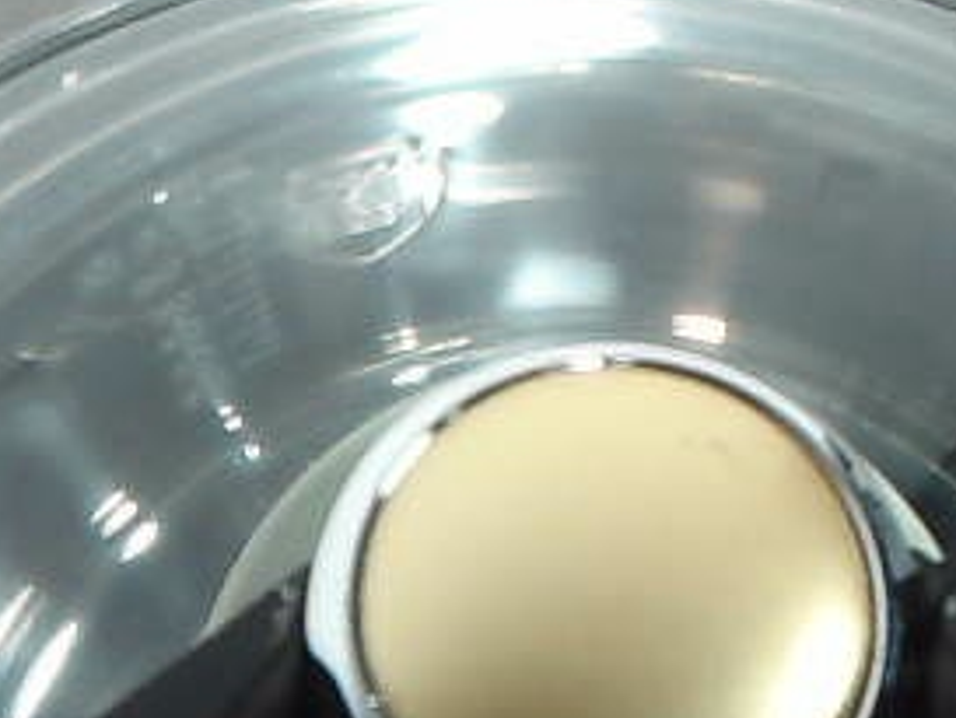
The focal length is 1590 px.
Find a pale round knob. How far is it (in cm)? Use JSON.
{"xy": [614, 593], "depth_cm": 11.0}
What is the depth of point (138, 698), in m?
0.104
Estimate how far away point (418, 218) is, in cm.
21.8
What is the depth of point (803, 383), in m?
0.218
